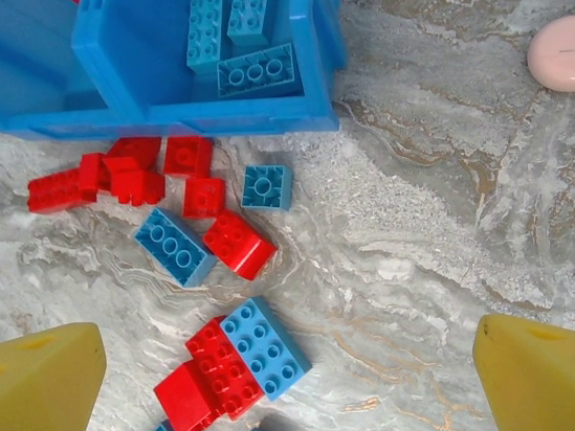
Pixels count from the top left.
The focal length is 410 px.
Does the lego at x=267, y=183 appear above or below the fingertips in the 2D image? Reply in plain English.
The lego at x=267, y=183 appears above the fingertips in the 2D image.
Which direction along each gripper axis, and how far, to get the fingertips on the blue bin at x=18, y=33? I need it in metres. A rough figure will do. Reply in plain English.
Measured from the fingertips in the gripper's frame, the blue bin at x=18, y=33 lies 0.24 m left, 0.04 m up and 0.32 m forward.
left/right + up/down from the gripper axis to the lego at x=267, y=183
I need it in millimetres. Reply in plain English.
To center the lego at x=267, y=183 on the tool axis, the gripper moves 13 mm left and 60 mm down.
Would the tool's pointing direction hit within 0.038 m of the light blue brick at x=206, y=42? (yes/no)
no
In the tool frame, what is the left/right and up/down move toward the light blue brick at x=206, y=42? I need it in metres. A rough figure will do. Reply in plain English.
In the gripper frame, pointing the fingers straight at the light blue brick at x=206, y=42 calls for a shift of 0.07 m left and 0.03 m up.
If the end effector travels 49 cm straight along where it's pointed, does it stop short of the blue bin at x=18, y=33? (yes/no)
no
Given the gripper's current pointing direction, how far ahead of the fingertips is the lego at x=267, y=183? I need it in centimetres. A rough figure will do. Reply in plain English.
Measured along the approach axis, the fingertips are short of the lego at x=267, y=183 by 21 cm.
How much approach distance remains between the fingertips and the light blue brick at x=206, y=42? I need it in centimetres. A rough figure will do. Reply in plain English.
The along-axis distance from the fingertips to the light blue brick at x=206, y=42 works out to 29 cm.
